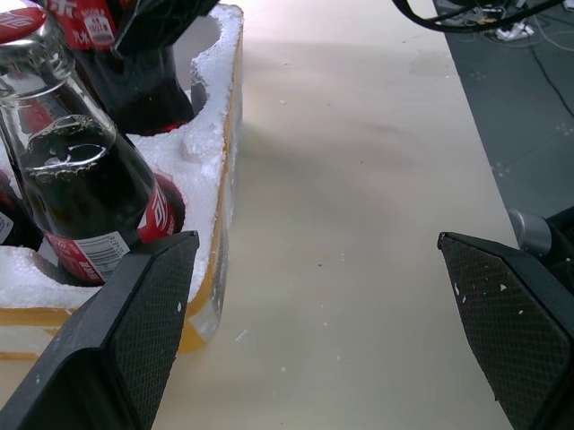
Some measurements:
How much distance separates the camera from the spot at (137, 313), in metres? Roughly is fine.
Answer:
0.06 m
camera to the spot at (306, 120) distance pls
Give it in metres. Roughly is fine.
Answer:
0.32 m
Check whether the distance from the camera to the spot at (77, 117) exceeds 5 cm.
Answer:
yes
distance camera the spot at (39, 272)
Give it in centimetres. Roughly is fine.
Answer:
13 cm
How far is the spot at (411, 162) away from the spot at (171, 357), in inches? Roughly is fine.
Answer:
11 in
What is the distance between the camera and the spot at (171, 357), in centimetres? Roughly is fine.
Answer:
8 cm
